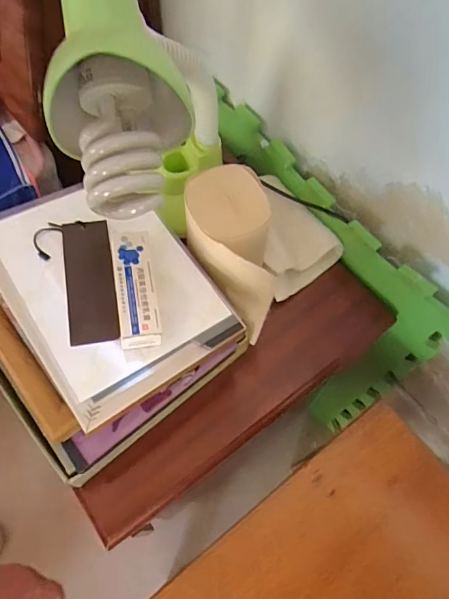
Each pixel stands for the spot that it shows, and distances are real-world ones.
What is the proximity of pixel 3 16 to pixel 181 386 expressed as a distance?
0.500 m

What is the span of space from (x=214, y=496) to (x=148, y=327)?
0.613m

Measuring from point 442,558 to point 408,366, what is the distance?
10.12 inches

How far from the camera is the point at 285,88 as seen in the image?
556mm

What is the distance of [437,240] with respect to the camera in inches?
18.75

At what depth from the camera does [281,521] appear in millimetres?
456

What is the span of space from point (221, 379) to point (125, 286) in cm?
16.7

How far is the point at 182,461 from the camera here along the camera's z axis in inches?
17.72

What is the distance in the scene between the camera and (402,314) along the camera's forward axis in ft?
1.794

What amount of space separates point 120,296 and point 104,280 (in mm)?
98

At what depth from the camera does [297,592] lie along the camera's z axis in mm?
428

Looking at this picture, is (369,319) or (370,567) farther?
(369,319)

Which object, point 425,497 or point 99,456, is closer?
point 99,456

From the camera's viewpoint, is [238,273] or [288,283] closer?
[238,273]

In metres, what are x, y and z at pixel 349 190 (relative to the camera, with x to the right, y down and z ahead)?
(0.152, -0.133, 0.538)

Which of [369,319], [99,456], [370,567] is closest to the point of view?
[99,456]

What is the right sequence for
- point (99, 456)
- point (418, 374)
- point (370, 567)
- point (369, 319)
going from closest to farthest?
point (99, 456) → point (370, 567) → point (369, 319) → point (418, 374)

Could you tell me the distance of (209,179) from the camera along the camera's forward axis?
42.8 cm

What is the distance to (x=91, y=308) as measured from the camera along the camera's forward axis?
1.584ft

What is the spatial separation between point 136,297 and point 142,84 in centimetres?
16.5

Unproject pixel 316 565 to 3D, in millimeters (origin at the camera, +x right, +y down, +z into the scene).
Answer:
(92, 267, 441)

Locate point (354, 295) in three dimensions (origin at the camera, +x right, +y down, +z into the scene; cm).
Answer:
(15.9, -0.5, 54.0)

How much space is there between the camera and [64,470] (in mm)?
396
